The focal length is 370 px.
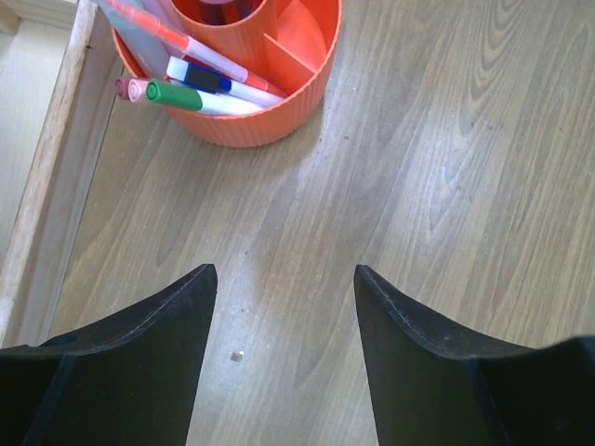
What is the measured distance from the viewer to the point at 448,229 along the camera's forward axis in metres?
0.319

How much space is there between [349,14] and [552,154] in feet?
0.738

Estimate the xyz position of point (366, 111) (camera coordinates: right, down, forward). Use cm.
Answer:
(6.0, -10.4, 32.5)

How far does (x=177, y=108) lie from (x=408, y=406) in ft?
0.706

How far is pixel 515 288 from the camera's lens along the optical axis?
317 mm

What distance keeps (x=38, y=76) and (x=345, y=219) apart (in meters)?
0.299

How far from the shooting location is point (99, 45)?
0.935 ft

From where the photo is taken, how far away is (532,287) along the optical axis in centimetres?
31.7

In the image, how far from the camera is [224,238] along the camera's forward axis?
316mm

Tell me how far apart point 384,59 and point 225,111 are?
0.581ft

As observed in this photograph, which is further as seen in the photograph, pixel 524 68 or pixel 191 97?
pixel 524 68

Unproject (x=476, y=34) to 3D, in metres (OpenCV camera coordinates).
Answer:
(0.163, -0.178, 0.332)

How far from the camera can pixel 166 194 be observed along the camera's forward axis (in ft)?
1.042

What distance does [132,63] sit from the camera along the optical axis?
0.777 feet

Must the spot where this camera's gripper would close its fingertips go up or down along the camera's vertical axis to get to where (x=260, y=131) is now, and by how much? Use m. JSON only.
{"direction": "up", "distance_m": 0.087}

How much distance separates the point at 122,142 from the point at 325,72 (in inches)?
7.54

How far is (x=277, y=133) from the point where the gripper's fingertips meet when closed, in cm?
15.7

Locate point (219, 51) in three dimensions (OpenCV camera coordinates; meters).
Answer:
(-0.051, -0.112, 0.231)

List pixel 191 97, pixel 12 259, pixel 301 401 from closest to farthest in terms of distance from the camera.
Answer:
pixel 191 97
pixel 12 259
pixel 301 401

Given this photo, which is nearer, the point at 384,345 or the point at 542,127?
the point at 384,345

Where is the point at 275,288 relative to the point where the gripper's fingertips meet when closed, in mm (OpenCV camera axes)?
(-15, 34, 164)

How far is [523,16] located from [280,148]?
258mm

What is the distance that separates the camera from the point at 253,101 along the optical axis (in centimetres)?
25.5

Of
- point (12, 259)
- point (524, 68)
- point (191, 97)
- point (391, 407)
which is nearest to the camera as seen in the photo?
point (391, 407)

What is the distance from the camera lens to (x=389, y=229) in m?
0.319

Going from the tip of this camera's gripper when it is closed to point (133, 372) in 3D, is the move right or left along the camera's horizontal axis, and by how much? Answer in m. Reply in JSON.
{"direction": "left", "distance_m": 0.029}
